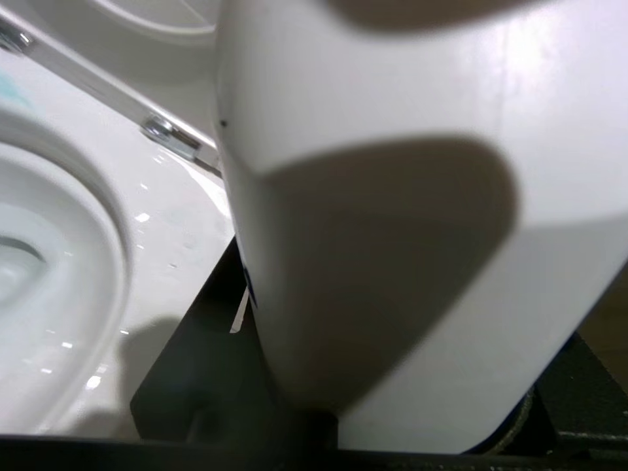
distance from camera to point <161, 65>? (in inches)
Approx. 14.3 in.
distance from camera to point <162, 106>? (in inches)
Approx. 15.8 in.
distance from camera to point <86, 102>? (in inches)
Approx. 16.4 in.
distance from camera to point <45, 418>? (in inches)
Approx. 15.0 in.
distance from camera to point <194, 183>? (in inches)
Approx. 17.4 in.
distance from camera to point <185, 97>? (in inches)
Approx. 15.2 in.
